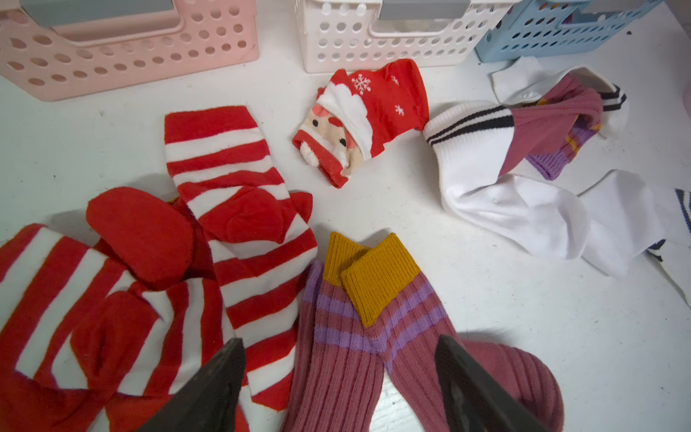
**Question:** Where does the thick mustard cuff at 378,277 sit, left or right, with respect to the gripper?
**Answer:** right

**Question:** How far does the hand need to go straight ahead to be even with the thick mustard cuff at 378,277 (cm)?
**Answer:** about 9.4 cm

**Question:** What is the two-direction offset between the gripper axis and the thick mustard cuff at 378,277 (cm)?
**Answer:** right: 3.0 cm and down: 4.7 cm

